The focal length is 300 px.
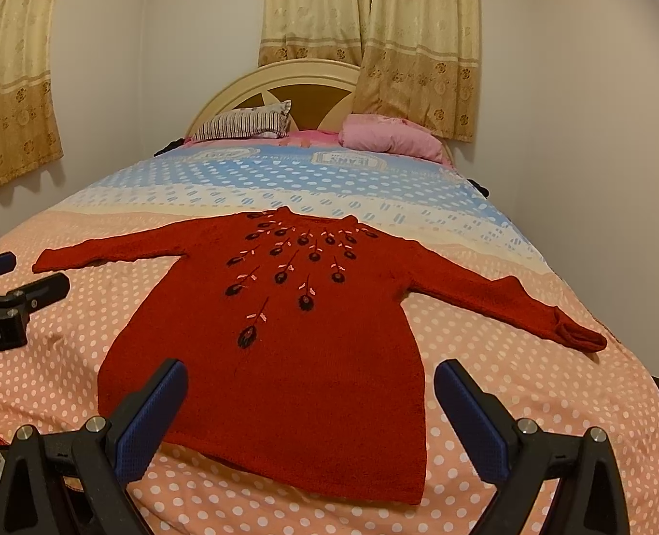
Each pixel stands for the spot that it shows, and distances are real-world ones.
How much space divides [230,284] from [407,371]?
0.843ft

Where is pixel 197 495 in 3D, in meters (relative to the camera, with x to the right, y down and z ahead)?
(-0.116, 0.207, 0.191)

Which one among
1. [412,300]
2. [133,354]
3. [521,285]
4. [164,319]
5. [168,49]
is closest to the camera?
[133,354]

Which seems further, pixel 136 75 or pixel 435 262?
pixel 136 75

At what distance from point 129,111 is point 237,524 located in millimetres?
2688

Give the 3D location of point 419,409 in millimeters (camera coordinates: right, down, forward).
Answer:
(90, 137, 258)

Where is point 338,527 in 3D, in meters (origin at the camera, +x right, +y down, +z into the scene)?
(0.013, 0.231, 0.190)

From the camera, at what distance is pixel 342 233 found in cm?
58.3

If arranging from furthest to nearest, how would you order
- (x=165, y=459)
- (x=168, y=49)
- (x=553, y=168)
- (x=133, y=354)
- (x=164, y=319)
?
1. (x=168, y=49)
2. (x=553, y=168)
3. (x=164, y=319)
4. (x=133, y=354)
5. (x=165, y=459)

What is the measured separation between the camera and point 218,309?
0.350m

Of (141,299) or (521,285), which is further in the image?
(521,285)

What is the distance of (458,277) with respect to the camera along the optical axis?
0.455 metres

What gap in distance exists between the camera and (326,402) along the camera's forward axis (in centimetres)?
26.1

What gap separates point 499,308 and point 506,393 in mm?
162

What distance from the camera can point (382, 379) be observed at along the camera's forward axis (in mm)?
284

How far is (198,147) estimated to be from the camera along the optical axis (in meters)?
1.474

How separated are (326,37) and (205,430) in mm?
2203

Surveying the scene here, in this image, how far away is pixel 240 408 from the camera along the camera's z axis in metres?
0.248

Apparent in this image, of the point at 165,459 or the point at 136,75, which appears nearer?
the point at 165,459

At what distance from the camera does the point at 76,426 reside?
0.214m

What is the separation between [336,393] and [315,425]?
4.0 centimetres

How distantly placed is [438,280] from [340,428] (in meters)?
0.288

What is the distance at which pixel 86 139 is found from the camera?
141.6cm
